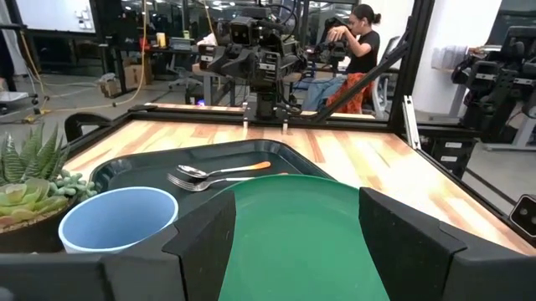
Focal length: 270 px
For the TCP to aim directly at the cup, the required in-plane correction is 14 centimetres to the left and 8 centimetres down.
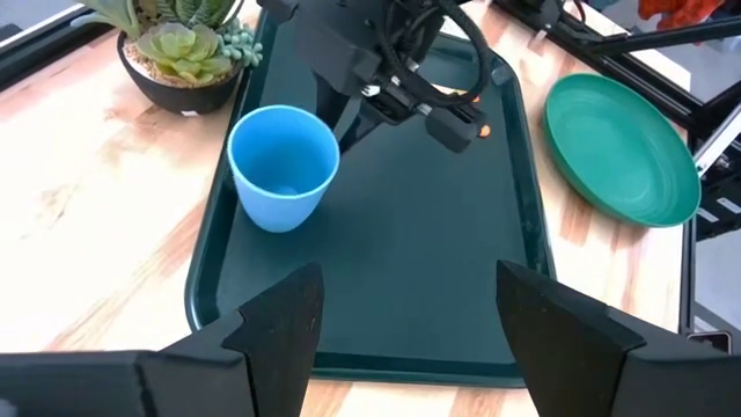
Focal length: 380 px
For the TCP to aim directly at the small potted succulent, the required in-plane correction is 18 centimetres to the left and 8 centimetres up.
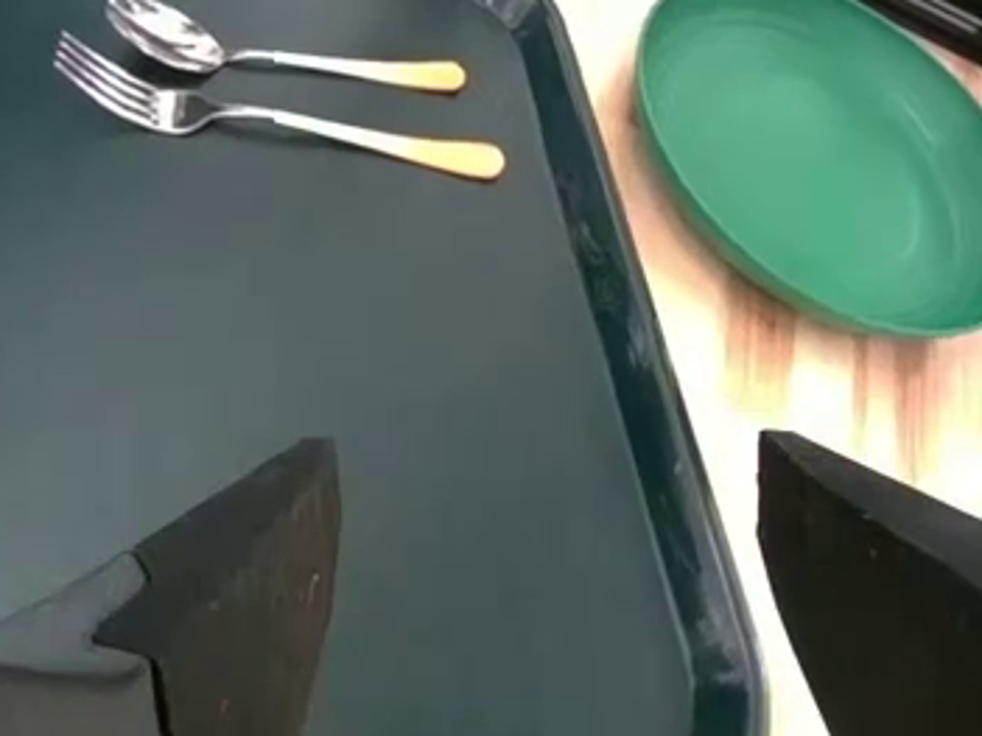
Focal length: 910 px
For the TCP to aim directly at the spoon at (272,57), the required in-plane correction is 10 centimetres to the left and 2 centimetres up.
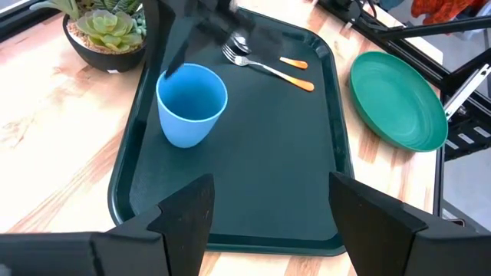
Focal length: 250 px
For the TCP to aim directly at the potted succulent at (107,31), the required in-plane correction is 19 centimetres to the left and 8 centimetres up.
